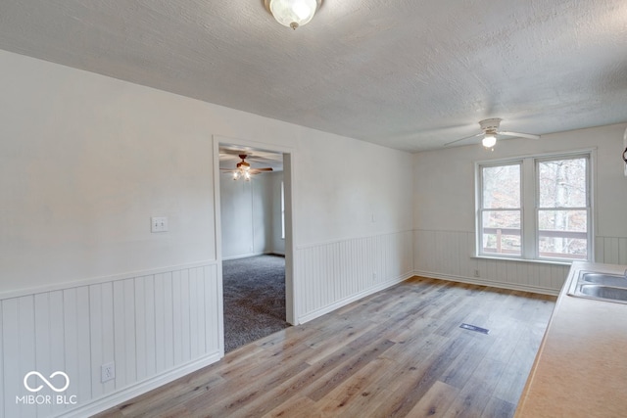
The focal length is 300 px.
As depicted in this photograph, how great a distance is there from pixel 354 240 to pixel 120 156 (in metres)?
3.13

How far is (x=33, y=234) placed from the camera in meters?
1.89

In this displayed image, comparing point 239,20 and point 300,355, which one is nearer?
point 239,20

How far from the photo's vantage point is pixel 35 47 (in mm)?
1782

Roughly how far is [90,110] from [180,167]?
2.36ft

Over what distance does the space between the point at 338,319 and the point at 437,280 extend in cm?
258

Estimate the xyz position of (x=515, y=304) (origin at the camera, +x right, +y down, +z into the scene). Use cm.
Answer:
(275, 131, 405)

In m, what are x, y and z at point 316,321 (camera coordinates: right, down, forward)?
(0.04, 1.39, 3.67)

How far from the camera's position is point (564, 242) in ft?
14.4

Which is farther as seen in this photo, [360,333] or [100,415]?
[360,333]

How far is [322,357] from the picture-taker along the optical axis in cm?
282

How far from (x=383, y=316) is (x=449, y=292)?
1543mm

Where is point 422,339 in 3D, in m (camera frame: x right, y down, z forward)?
(1.15, 1.37, 3.14)

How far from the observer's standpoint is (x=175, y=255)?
2.54 meters

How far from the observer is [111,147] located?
2.20 meters

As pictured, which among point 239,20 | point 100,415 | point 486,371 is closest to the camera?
point 239,20

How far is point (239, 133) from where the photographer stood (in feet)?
9.85

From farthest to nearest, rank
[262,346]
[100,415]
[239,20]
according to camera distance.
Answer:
[262,346] → [100,415] → [239,20]

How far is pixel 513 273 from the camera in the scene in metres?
4.76

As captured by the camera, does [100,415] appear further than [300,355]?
No

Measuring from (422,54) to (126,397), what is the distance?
10.6 ft

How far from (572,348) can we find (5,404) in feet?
9.91

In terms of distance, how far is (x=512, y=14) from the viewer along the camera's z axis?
5.04 ft
